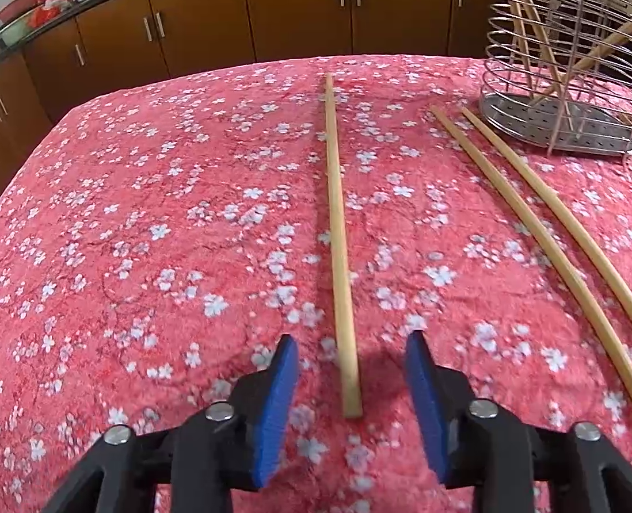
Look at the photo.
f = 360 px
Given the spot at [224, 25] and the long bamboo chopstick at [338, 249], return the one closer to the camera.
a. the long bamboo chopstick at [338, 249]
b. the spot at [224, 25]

a. the long bamboo chopstick at [338, 249]

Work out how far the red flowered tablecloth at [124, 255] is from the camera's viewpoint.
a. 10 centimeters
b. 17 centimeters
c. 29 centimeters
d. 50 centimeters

b. 17 centimeters

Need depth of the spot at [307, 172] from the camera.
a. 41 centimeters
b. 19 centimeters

b. 19 centimeters

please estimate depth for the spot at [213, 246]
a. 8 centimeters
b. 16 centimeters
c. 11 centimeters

b. 16 centimeters

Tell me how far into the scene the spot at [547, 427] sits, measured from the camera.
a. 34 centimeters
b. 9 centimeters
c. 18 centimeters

b. 9 centimeters

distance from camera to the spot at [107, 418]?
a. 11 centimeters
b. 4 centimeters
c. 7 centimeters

a. 11 centimeters

